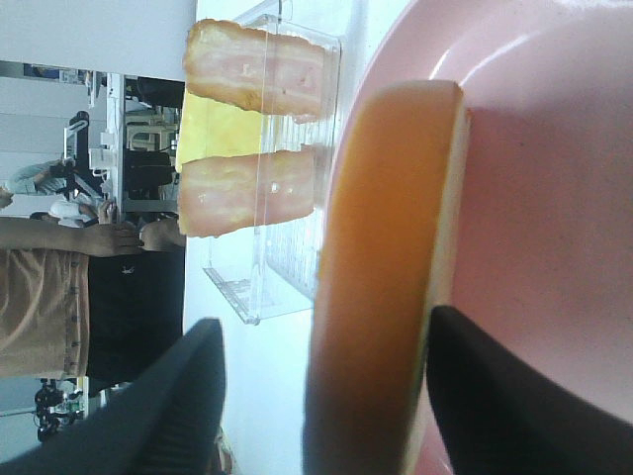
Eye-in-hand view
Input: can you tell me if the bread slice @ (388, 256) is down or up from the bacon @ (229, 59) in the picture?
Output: down
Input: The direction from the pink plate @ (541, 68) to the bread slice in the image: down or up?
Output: down
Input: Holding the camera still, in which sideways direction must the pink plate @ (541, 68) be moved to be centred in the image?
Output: left
